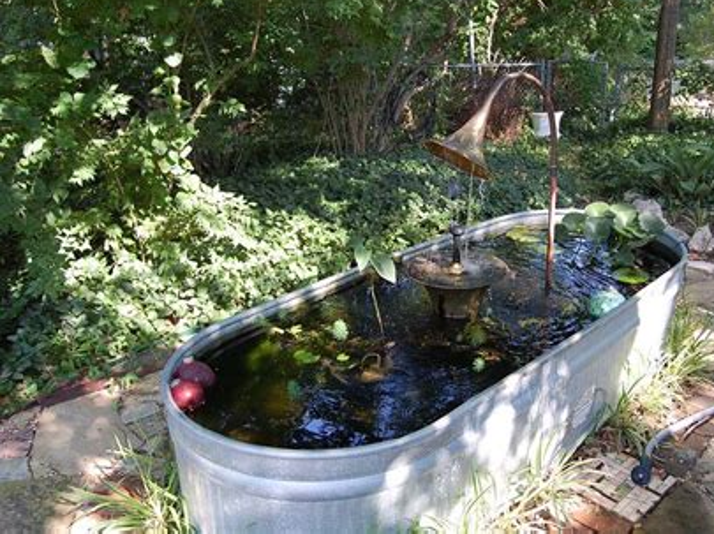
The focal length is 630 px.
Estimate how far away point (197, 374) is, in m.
1.981
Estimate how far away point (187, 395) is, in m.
1.913
